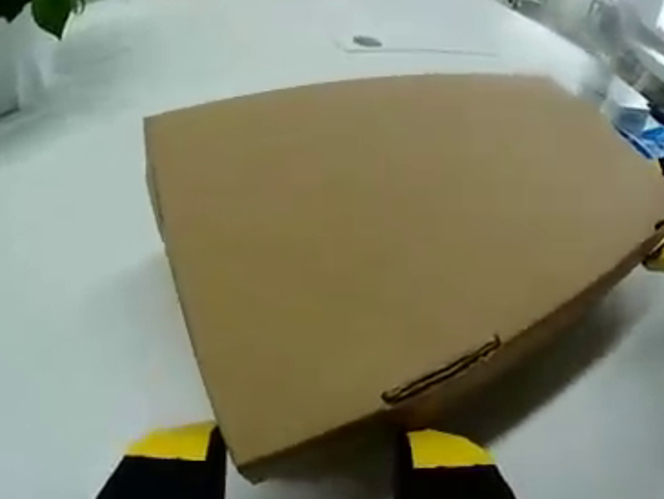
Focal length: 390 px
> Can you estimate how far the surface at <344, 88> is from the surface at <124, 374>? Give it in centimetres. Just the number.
18.8
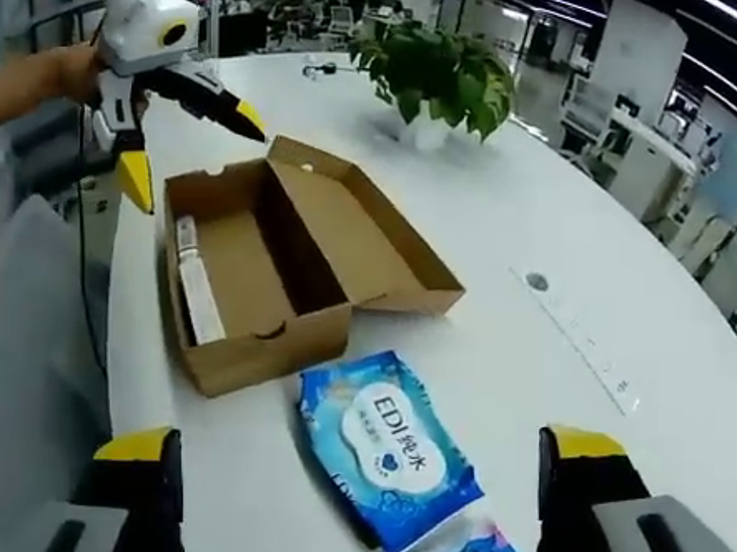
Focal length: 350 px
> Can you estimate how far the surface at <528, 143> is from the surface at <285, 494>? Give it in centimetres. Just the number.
108.9
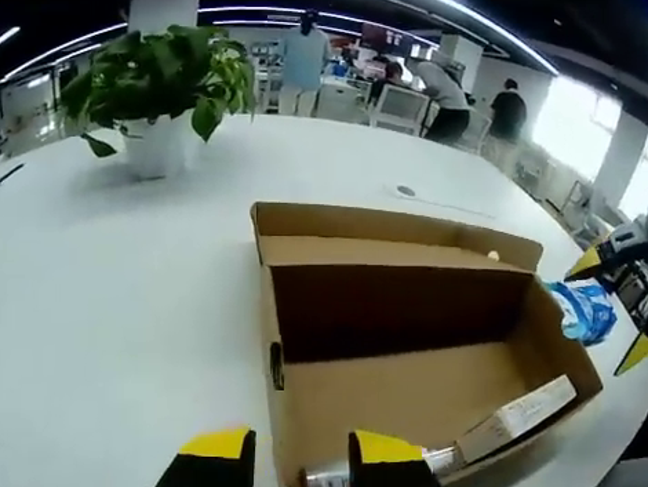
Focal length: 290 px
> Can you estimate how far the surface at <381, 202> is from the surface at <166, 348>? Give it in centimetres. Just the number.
41.5
